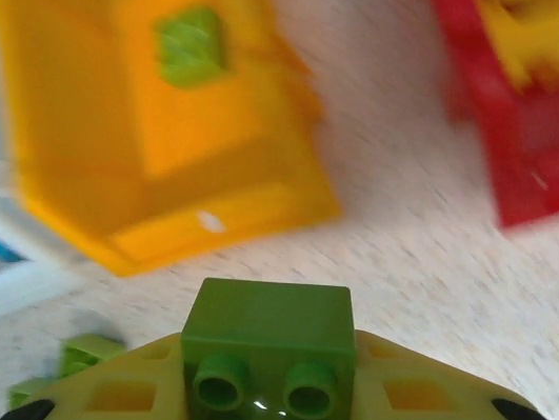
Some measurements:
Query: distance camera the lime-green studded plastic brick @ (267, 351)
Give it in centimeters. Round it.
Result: Somewhere near 7 centimeters.
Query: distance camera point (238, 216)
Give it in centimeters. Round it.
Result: Somewhere near 17 centimeters.
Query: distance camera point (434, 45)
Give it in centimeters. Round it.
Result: Somewhere near 19 centimeters.
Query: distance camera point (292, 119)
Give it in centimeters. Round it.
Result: Somewhere near 13 centimeters.
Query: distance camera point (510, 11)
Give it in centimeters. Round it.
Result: Somewhere near 14 centimeters.
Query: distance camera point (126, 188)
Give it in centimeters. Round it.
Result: Somewhere near 21 centimeters.
